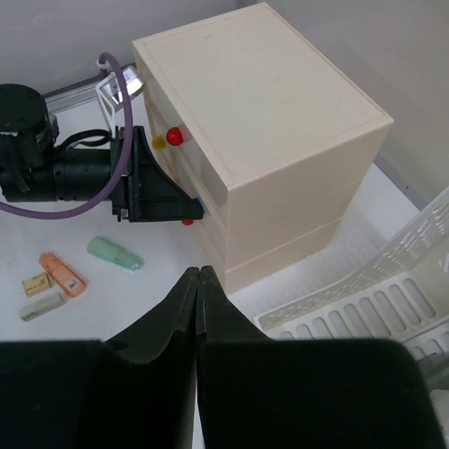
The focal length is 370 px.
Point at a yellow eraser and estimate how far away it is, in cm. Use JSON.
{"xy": [36, 284], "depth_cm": 50.0}
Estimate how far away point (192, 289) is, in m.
0.115
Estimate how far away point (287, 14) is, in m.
0.709
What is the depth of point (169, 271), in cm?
52.1
